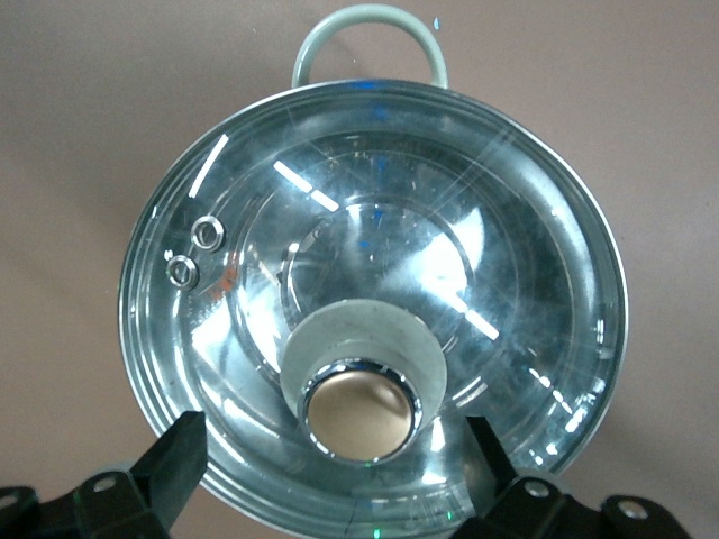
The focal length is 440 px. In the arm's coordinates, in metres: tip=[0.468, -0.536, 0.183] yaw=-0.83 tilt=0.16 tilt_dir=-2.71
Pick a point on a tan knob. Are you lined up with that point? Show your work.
Tan knob: pixel (361, 408)
Going straight down, the gripper lands at: (335, 438)
Error right in the picture ≈ 0.010 m
Error up in the picture ≈ 0.019 m
Picture right, in the arm's axes = (cos(yaw), sin(yaw)) = (cos(-0.83), sin(-0.83)) = (0.675, -0.738)
Picture up, in the arm's axes = (-sin(yaw), cos(yaw)) = (0.738, 0.675)
Move = error right · picture right + error up · picture up = 0.010 · (0.675, -0.738) + 0.019 · (0.738, 0.675) = (0.021, 0.005) m
Target = tip + move = (0.468, -0.536) + (0.021, 0.005) = (0.489, -0.531) m
Distance to move = √(0.021² + 0.005²) = 0.022 m
Lined up (within 0.02 m)? 0.022 ≥ 0.02, so no
